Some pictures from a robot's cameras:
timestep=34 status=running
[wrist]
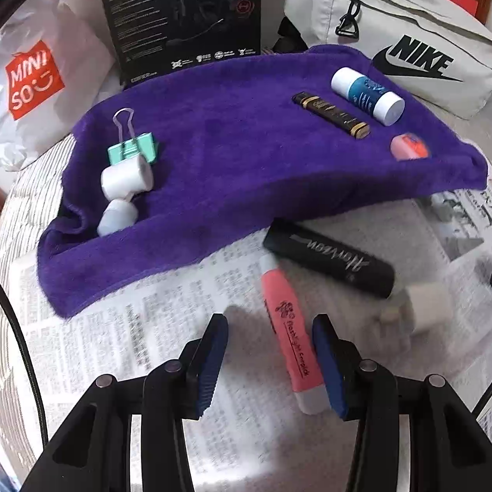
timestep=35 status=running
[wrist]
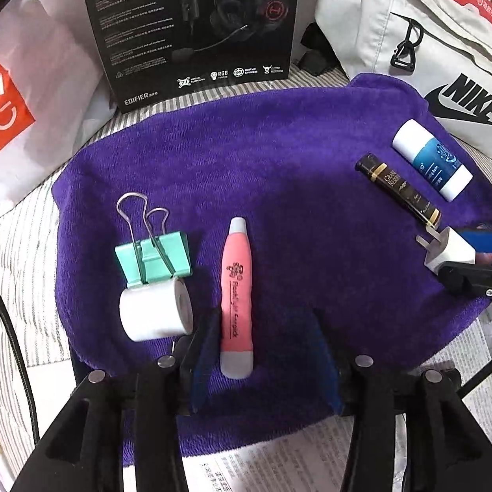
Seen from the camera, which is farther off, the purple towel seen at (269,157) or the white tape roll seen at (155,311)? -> the purple towel
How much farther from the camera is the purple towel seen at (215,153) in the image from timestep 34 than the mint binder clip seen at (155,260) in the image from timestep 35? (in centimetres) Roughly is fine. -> 5 cm
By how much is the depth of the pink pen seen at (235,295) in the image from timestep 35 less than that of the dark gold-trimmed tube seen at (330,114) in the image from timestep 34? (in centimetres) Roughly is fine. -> 6 cm
